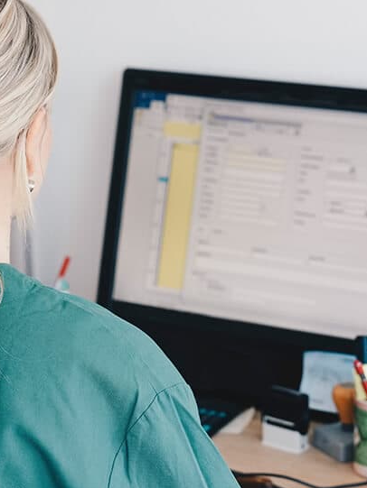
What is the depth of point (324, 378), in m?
1.42
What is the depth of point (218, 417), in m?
1.44
